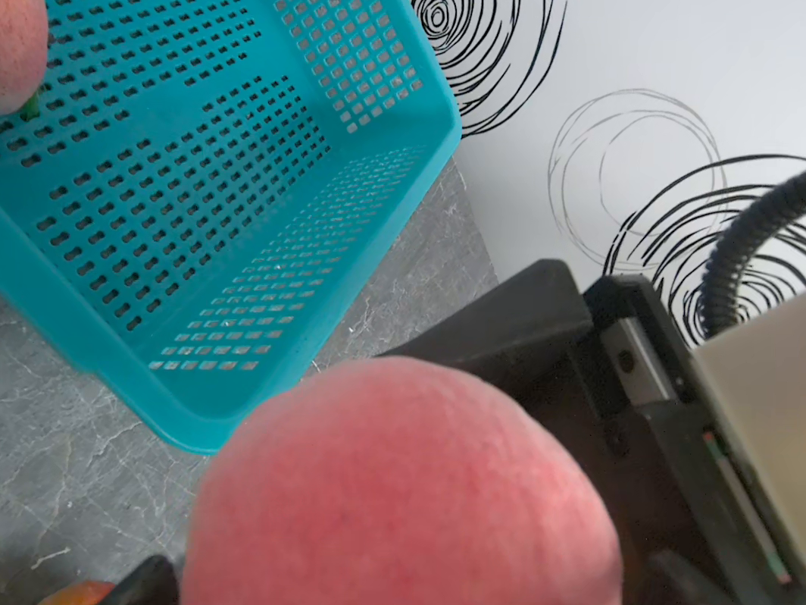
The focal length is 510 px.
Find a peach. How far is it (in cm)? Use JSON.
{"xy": [399, 596], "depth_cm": 6.6}
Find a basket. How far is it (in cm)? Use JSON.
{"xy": [182, 220], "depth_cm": 32.0}
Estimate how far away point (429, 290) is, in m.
0.531
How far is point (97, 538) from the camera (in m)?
0.247
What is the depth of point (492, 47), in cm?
64.1
